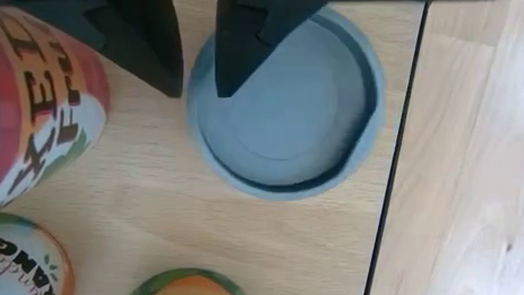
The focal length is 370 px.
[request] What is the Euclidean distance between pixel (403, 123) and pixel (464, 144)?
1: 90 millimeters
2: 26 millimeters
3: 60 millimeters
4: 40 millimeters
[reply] 4
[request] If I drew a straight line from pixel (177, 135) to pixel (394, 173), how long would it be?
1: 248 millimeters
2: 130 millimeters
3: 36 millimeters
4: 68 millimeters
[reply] 2
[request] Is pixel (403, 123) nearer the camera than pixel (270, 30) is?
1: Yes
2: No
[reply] 2
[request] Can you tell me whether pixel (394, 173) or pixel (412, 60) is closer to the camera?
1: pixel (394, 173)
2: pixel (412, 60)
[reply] 2
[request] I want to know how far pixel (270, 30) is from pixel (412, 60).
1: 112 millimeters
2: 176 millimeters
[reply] 1
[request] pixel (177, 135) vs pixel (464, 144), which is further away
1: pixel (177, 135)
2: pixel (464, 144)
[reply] 2
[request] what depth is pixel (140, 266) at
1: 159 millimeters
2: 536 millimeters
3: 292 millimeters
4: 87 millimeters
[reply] 1
